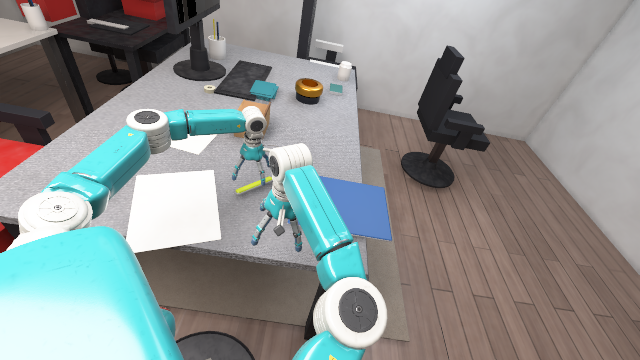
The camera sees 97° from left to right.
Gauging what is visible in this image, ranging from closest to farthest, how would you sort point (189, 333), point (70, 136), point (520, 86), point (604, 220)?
point (70, 136)
point (189, 333)
point (604, 220)
point (520, 86)

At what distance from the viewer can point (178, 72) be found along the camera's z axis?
1.775 meters

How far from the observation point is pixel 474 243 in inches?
86.02

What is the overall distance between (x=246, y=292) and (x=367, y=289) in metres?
1.339

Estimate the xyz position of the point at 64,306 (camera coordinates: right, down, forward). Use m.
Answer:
(-0.334, 0.166, 0.376)

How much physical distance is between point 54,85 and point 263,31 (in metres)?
2.078

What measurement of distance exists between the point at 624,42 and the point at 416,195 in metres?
2.452

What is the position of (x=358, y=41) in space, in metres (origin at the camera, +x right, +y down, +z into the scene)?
(0.408, -1.467, 3.042)

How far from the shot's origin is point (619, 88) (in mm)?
2641

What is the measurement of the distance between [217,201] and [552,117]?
3.886 m

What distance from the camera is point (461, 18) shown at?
9.320 feet

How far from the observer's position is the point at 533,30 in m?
2.866

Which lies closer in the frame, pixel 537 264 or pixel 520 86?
pixel 537 264

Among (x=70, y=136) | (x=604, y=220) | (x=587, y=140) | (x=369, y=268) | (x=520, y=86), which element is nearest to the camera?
(x=70, y=136)

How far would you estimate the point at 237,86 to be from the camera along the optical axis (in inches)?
69.33

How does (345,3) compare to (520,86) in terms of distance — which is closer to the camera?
(345,3)

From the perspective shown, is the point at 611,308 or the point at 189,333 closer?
the point at 189,333

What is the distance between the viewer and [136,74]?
2156 millimetres

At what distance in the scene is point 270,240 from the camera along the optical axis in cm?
99.7

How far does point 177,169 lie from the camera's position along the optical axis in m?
1.172

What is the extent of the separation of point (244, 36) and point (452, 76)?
2.202 meters

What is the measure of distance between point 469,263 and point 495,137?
2257 mm

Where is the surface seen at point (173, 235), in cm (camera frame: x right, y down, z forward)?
(-48.0, 18.2, 94.1)
